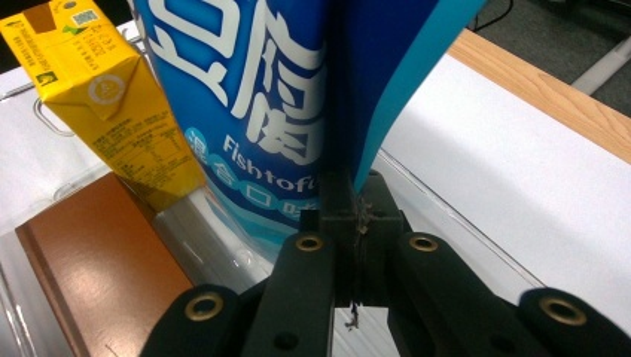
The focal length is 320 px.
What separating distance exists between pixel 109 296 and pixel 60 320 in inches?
0.77

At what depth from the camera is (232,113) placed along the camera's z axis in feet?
0.304

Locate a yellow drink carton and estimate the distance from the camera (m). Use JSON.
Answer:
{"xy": [104, 95], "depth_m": 0.136}

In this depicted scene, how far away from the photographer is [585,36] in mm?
1318

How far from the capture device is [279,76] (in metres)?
0.073

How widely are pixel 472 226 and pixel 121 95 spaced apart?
21.7 centimetres

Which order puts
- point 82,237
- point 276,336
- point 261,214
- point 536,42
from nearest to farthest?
point 276,336 < point 261,214 < point 82,237 < point 536,42

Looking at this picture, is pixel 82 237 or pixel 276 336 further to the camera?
pixel 82 237

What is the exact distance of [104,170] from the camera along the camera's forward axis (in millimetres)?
235

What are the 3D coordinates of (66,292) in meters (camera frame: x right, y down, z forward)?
(-0.104, 0.048, 0.135)

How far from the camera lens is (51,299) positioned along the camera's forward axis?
0.439 ft

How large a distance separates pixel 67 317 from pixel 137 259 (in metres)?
0.032

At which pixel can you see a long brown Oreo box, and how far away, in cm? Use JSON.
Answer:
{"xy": [95, 252], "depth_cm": 14.4}

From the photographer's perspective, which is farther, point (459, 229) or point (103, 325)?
point (459, 229)

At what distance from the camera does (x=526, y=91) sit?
1.021ft

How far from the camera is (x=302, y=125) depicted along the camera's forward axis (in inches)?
3.23

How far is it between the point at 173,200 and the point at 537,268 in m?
0.239

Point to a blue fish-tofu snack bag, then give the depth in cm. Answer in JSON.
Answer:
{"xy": [246, 89], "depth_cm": 8.4}

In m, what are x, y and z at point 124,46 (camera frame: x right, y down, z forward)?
(-0.080, -0.055, 0.135)

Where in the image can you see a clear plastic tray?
(223, 258)

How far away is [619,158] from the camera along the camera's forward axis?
24.7cm
